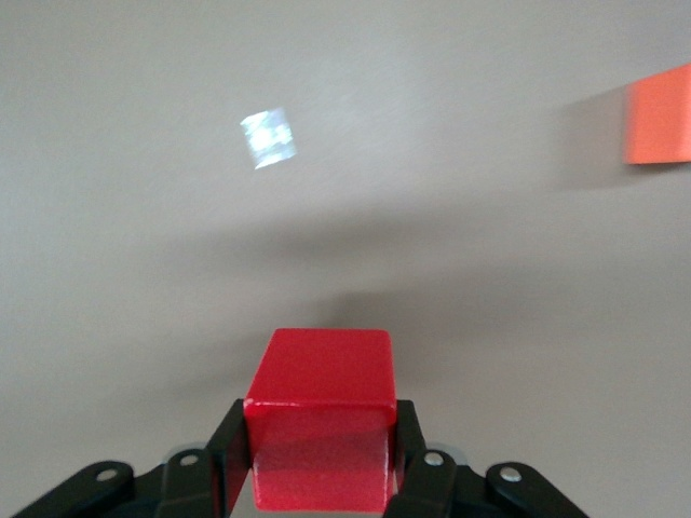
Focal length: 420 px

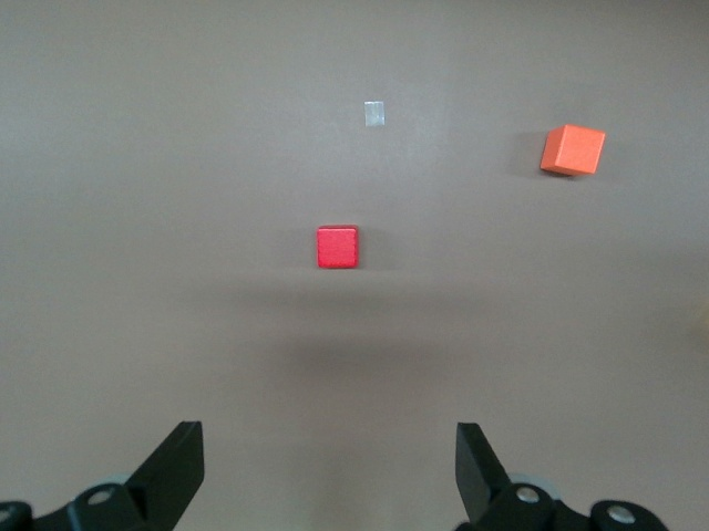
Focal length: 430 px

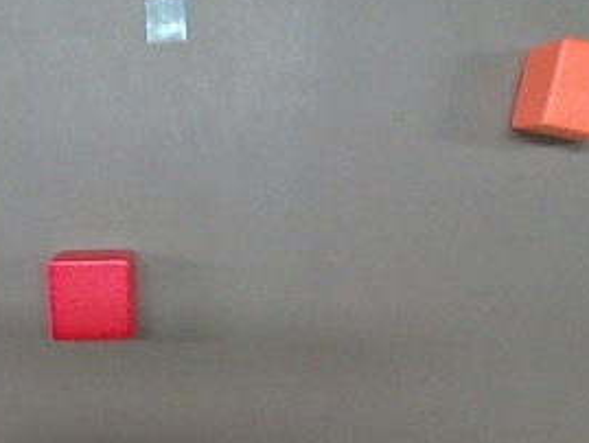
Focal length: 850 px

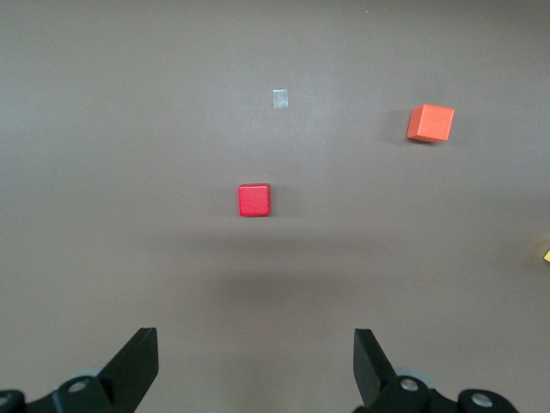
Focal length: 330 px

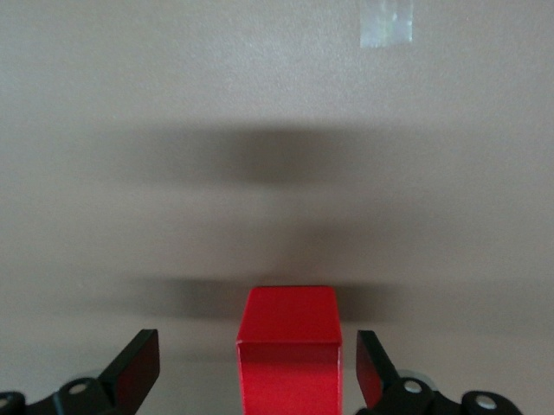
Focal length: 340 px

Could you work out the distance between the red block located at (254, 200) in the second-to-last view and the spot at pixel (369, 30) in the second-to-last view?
Approx. 33.7 centimeters.
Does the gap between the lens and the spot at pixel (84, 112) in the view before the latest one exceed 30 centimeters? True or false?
True.
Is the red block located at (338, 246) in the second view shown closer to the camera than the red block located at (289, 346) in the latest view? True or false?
False.
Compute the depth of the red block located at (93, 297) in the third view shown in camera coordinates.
Approx. 48.5 centimeters.
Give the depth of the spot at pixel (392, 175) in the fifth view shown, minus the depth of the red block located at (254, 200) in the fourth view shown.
-36.3 centimeters.
